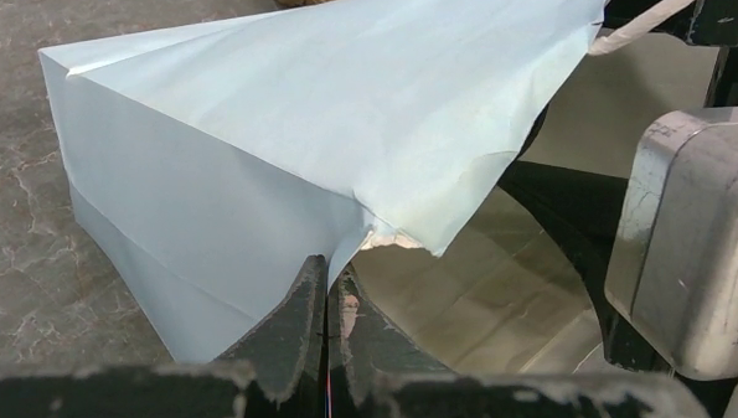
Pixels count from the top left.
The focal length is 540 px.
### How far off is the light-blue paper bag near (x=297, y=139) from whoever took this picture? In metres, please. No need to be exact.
0.16

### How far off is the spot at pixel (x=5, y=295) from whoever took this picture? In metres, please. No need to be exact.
0.29

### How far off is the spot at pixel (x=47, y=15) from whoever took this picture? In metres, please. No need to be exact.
0.37

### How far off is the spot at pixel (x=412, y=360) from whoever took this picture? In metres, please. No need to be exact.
0.08

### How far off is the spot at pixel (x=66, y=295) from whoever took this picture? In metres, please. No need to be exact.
0.30

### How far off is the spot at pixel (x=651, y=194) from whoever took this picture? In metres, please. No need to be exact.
0.10

